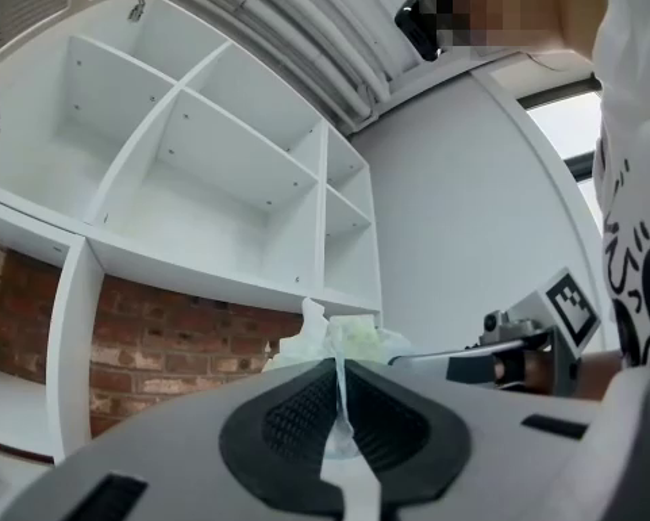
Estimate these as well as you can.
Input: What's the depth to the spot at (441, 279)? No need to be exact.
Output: 32 inches
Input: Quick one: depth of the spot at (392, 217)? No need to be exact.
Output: 42 inches
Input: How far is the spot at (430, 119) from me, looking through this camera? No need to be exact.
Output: 42 inches
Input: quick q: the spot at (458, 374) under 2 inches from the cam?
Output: No
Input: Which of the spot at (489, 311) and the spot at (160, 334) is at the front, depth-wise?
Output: The spot at (160, 334)
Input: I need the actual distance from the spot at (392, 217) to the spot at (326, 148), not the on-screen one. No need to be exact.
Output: 24 inches
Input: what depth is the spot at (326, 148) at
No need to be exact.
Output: 24 inches
